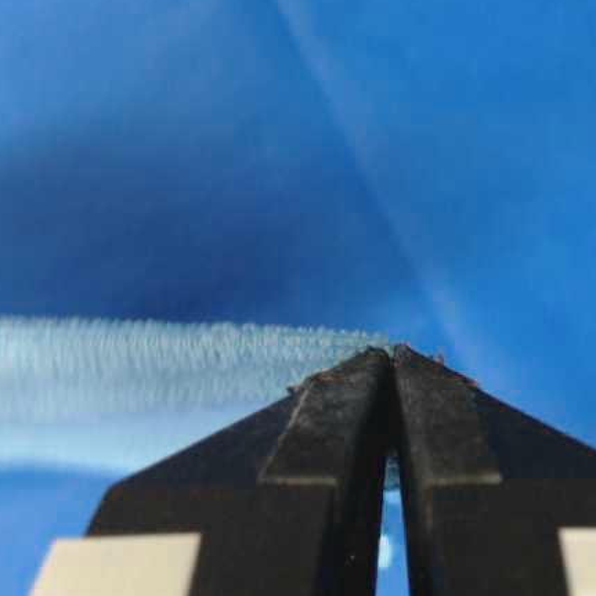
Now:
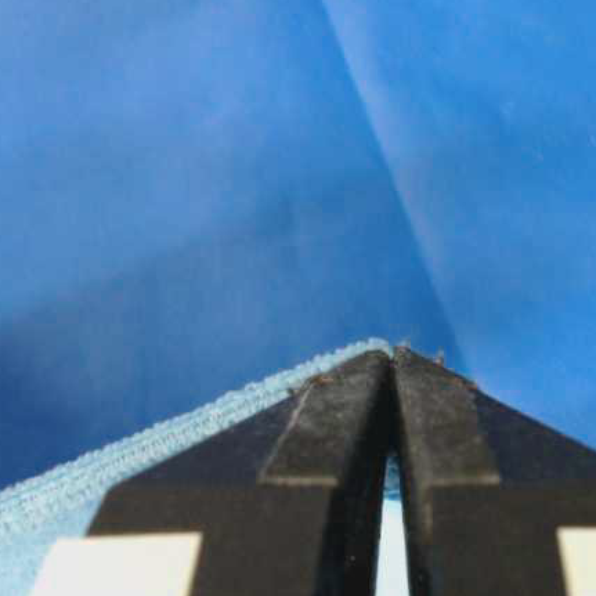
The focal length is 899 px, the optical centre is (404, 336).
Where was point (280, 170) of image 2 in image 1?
[231, 81]
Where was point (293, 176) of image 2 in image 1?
[241, 84]
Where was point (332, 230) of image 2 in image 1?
[271, 119]
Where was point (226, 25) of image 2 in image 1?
out of view
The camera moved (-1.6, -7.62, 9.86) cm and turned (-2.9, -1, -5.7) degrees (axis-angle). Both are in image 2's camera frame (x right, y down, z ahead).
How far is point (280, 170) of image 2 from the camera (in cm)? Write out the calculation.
In image 1: (231, 81)
Lens distortion: small
Without the rotation = (231, 81) rotated by (2.9, 1, 5.7) degrees = (273, 17)
Parallax in y = 17 - 170 = -153 px
Pixels from centre = 17 - 336 = -319 px
Depth = (focal length * move down - pixels from centre * move ahead) / parallax = (899 * (-7.62) - (-319) * 9.86) / (-153) = (-6850.38 - (-3145.34)) / (-153) = -3705.04 / (-153) = 24.2 cm
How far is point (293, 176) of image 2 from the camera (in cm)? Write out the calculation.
In image 1: (241, 84)
Lens distortion: small
Without the rotation = (241, 84) rotated by (2.9, 1, 5.7) degrees = (283, 21)
Parallax in y = 21 - 176 = -155 px
Pixels from centre = 21 - 336 = -315 px
Depth = (focal length * move down - pixels from centre * move ahead) / parallax = (899 * (-7.62) - (-315) * 9.86) / (-155) = (-6850.38 - (-3105.9)) / (-155) = -3744.48 / (-155) = 24.2 cm
